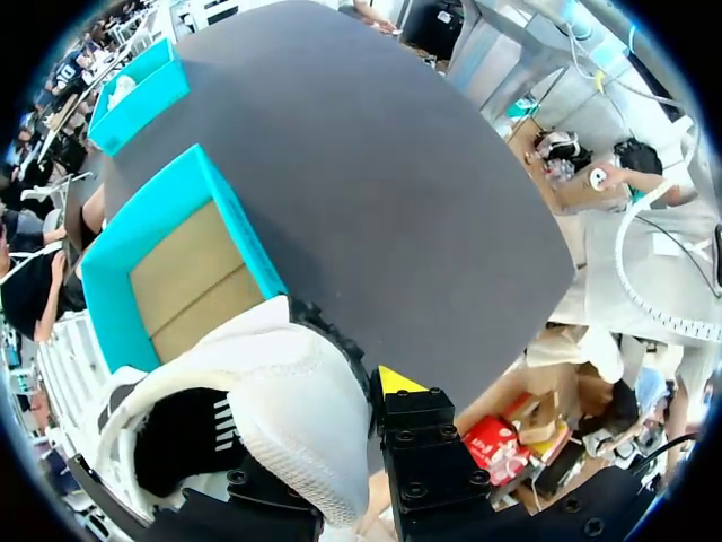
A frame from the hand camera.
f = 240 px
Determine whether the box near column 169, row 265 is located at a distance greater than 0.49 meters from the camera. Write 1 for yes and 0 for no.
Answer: 0
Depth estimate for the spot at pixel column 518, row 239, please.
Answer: roughly 44 centimeters
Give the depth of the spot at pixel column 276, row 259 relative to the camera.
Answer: roughly 37 centimeters
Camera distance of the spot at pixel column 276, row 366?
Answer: roughly 7 centimeters
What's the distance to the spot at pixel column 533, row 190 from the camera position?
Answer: roughly 47 centimeters
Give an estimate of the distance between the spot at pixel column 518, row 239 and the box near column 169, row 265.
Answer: roughly 71 centimeters
